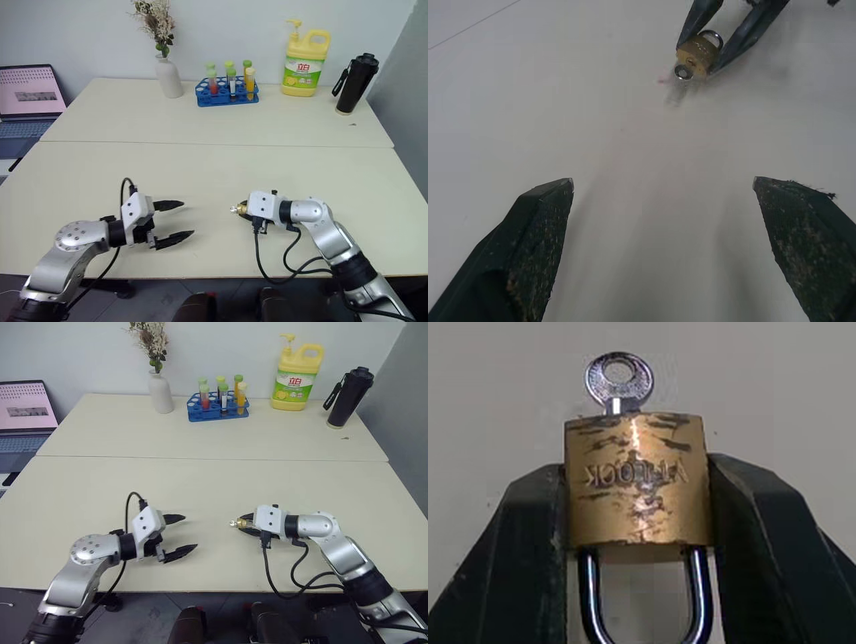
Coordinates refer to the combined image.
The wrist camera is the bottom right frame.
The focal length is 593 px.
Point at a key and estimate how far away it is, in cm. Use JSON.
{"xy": [618, 382], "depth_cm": 11.1}
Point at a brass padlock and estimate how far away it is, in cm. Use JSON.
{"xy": [636, 483], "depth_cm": 9.1}
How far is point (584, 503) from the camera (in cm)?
9.3
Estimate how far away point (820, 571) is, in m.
0.067
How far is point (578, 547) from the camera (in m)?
0.091
